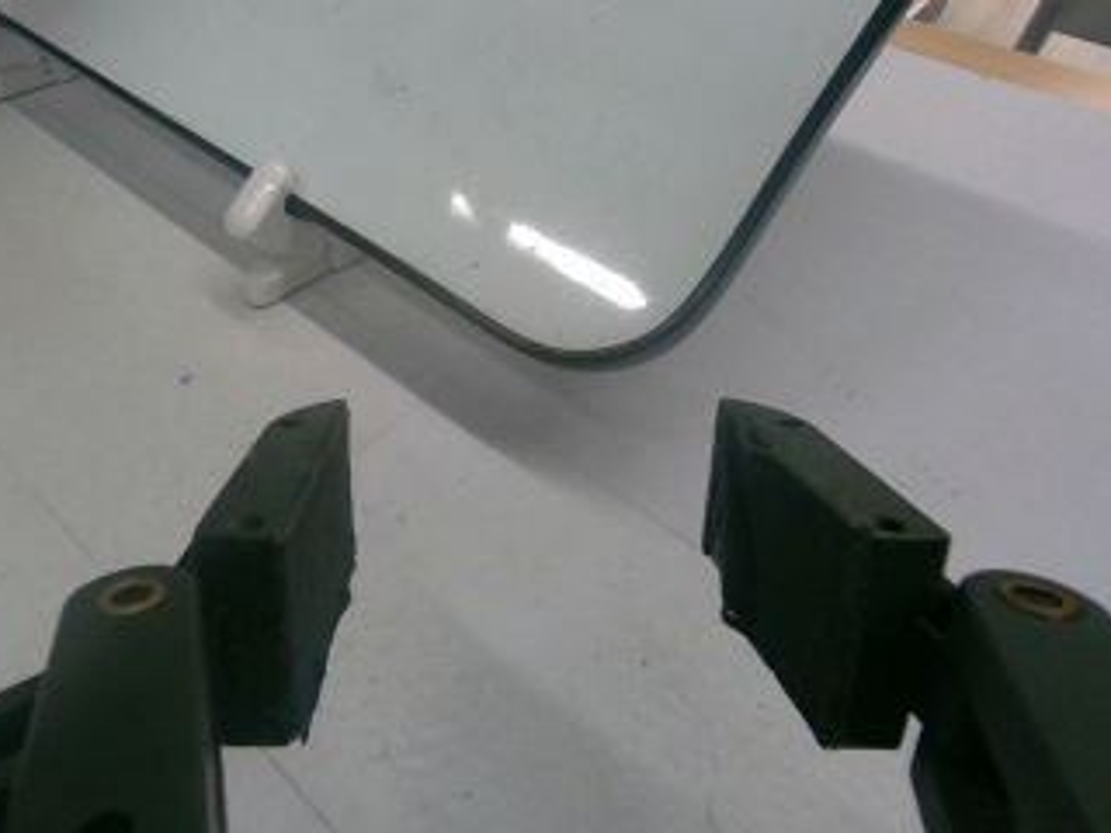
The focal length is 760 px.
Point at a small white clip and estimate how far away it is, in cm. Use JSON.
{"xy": [265, 199], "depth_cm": 19.5}
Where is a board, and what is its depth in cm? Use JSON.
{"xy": [633, 327], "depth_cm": 15.7}
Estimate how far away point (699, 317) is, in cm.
15.5
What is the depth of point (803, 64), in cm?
15.0
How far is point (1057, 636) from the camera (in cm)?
6.1
